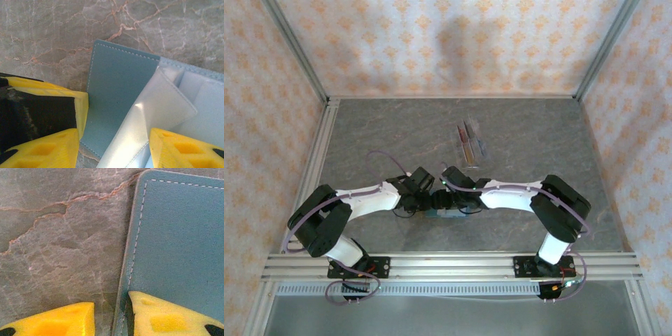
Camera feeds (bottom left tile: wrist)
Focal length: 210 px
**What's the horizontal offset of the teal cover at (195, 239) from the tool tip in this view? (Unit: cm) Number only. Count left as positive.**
-4

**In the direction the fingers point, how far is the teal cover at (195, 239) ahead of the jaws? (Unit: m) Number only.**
0.01

